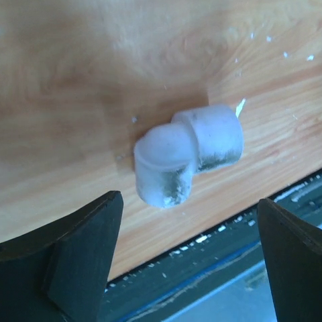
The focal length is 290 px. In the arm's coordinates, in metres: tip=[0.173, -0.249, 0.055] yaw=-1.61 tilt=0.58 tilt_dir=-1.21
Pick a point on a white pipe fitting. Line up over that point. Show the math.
White pipe fitting: at (188, 152)
Going straight down, the gripper lands at: (177, 186)
Error right in the picture: about 0.009 m
Error up in the picture: about 0.016 m
Picture right, in the arm's axes = (cos(yaw), sin(yaw)) = (cos(-1.61), sin(-1.61)) = (-0.039, -0.999)
Picture up, in the arm's axes = (-sin(yaw), cos(yaw)) = (0.999, -0.039)
Move = error right * picture right + error up * picture up = 0.009 * (-0.039, -0.999) + 0.016 * (0.999, -0.039) = (0.016, -0.010) m
Goal = tip + move = (0.173, -0.249) + (0.016, -0.010) = (0.189, -0.259) m
Distance to move = sqrt(0.016^2 + (-0.010)^2) = 0.019 m
Lined up before moving (within 0.02 m)? 0.019 < 0.02, so yes
